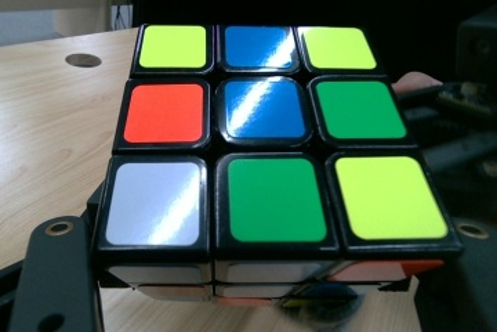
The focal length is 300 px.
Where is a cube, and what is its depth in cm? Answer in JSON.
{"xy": [264, 139], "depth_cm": 7.2}
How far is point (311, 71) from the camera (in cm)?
8.0
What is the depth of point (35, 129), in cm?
29.9
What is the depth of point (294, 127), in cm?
7.3
